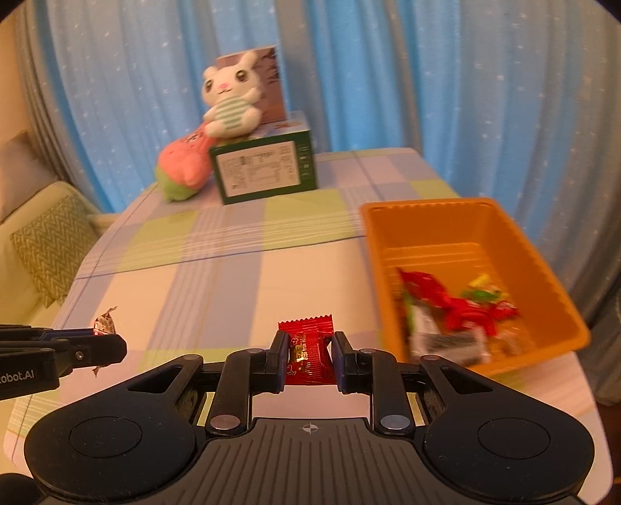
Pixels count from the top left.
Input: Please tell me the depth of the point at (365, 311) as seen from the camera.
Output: Roughly 34.6cm
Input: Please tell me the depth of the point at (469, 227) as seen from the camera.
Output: Roughly 39.8cm
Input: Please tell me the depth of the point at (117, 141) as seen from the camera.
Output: Roughly 100.0cm
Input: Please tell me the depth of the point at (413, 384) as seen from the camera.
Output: Roughly 8.4cm
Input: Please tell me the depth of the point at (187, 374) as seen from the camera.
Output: Roughly 7.8cm
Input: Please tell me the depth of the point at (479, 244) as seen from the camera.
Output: Roughly 39.9cm
